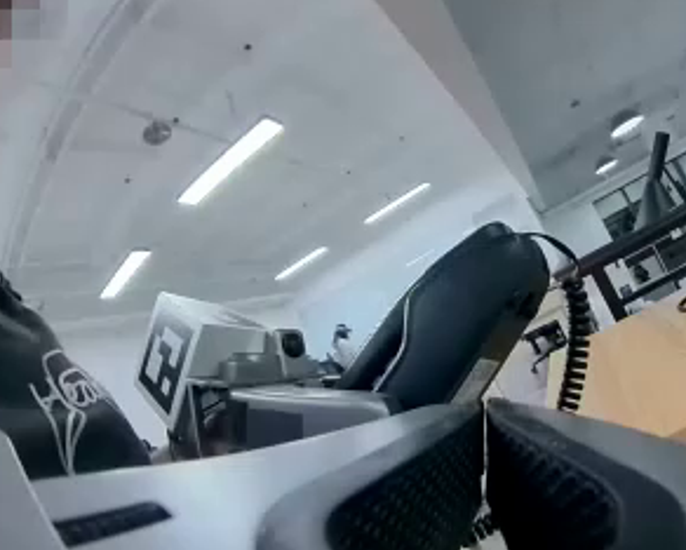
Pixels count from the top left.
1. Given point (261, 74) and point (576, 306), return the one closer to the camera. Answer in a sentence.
It's point (576, 306).
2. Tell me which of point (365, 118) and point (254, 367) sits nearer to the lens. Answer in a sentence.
Point (254, 367) is closer to the camera.
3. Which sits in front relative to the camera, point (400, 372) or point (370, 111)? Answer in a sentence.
It's point (400, 372).
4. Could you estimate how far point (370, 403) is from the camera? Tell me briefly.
Around 15.8 cm.
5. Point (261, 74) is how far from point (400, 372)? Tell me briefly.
roughly 340.8 cm
